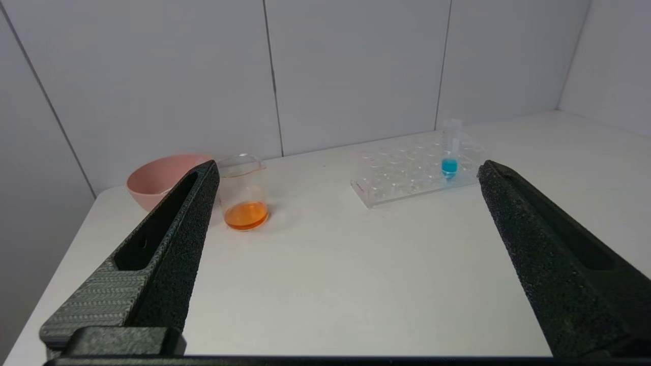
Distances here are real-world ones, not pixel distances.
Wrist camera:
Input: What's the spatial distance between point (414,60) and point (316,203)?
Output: 0.41m
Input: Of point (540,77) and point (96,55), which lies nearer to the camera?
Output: Point (96,55)
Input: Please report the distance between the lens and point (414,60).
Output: 0.73m
